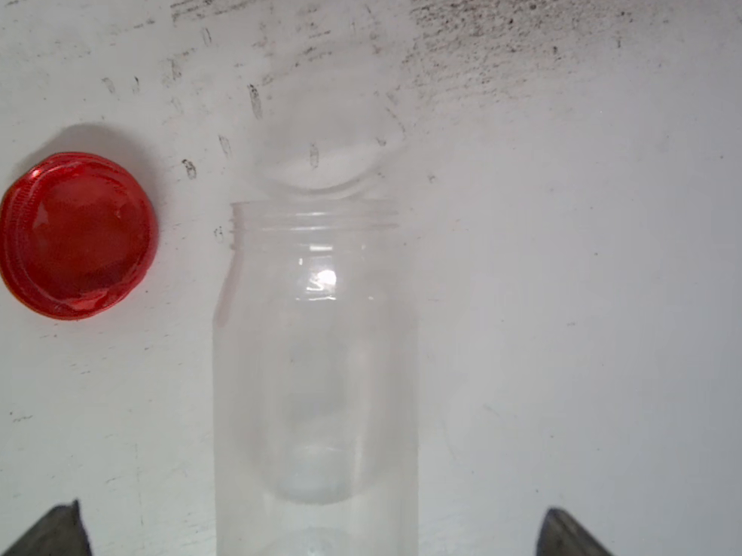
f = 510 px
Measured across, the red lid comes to 6.6 cm.
